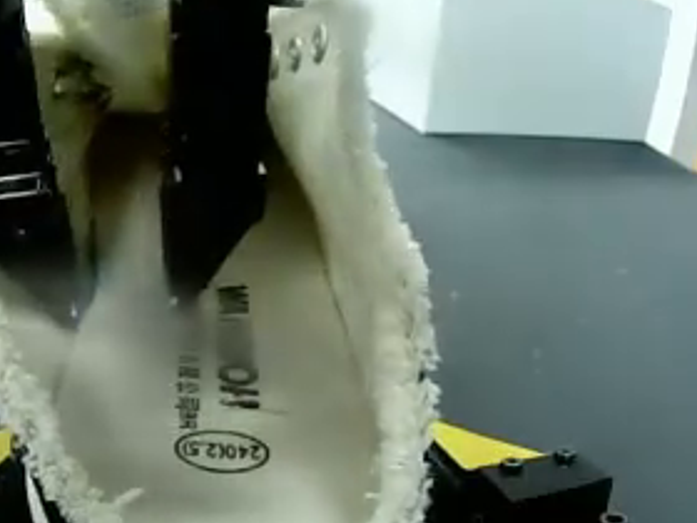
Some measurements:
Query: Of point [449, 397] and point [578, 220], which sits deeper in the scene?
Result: Point [578, 220]
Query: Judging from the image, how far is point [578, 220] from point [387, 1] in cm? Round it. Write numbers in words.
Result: Twenty-two centimetres
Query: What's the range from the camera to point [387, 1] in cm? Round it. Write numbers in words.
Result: Thirty-seven centimetres
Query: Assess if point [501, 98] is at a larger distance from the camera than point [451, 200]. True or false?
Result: True
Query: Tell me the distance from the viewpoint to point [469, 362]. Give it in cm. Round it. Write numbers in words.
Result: Seventeen centimetres
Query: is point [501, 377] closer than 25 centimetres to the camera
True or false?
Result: True
